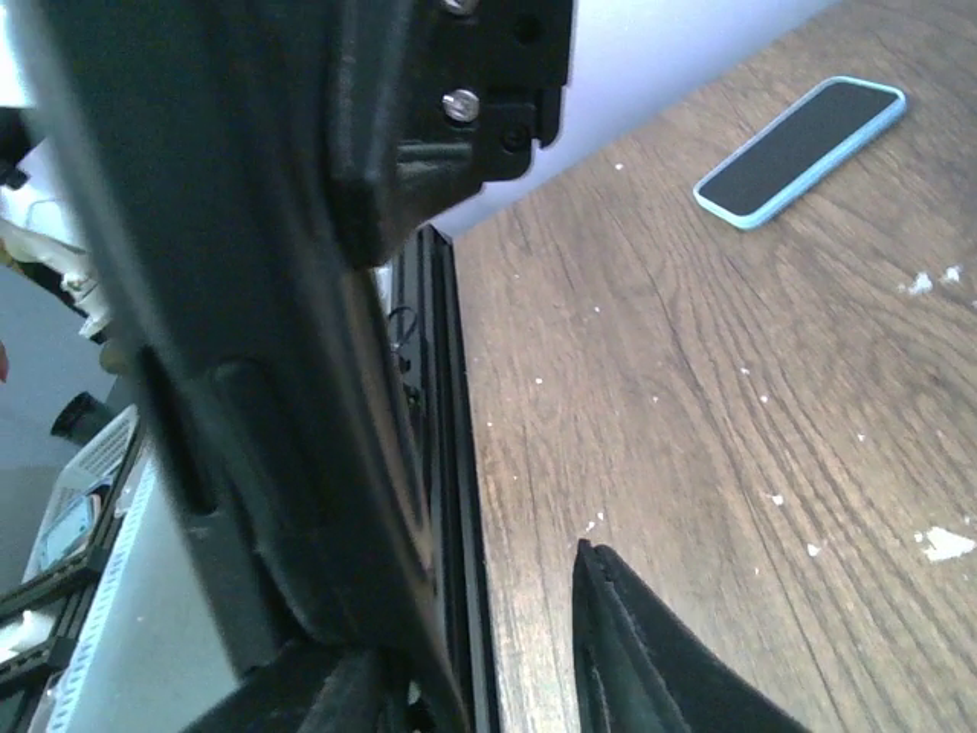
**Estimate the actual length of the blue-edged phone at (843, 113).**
I'd say 0.157 m.

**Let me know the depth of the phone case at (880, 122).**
Approximately 0.441 m.

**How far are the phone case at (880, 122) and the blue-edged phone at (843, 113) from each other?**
Close to 0.030 m.

